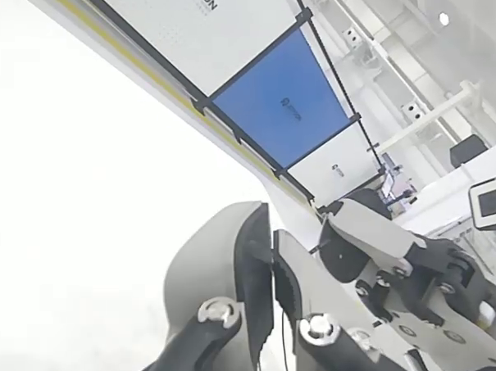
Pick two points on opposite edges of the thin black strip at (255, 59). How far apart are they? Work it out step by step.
Actual size ~ 70.3 cm
Opposite edges: (214, 98), (310, 10)
Size in pixels = sqrt((310 - 214)**2 + (98 - 10)**2) = 130 px
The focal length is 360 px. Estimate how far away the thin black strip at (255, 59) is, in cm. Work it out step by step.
Depth = focal length * actual size / size in pixels = 360 * 70.3 / 130 = 194.7 cm
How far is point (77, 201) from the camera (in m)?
0.274
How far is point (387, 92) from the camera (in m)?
4.679
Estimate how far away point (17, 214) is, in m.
0.223
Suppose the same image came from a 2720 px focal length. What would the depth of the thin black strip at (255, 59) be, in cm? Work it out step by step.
Depth = focal length * actual size / size in pixels = 2720 * 70.3 / 130 = 1470.9 cm
